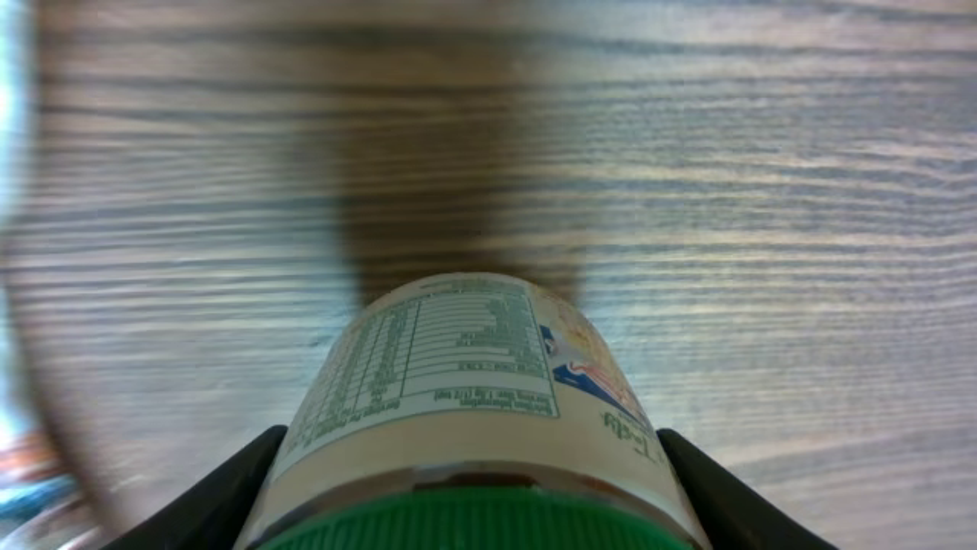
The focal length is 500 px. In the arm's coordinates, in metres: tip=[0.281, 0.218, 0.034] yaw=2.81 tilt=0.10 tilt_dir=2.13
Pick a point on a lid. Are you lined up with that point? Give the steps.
Lid: at (469, 518)
Where the gripper would land: (473, 332)
Error right in the image ≈ -0.004 m
Error up in the image ≈ 0.027 m (measured parallel to the ground, though from here the point appears below the landing spot)
Image right, in the arm's axes = (cos(yaw), sin(yaw)) = (cos(2.81), sin(2.81)) = (-0.946, 0.326)
Image up, in the arm's axes = (-sin(yaw), cos(yaw)) = (-0.326, -0.946)
Move = error right · image right + error up · image up = -0.004 · (-0.946, 0.326) + 0.027 · (-0.326, -0.946) = (-0.005, -0.027) m
Target = tip + move = (0.281, 0.218) + (-0.005, -0.027) = (0.276, 0.191) m
Distance to move = √((-0.005)² + (-0.027)²) = 0.027 m
Lined up (within 0.02 m)? 0.027 ≥ 0.02, so no
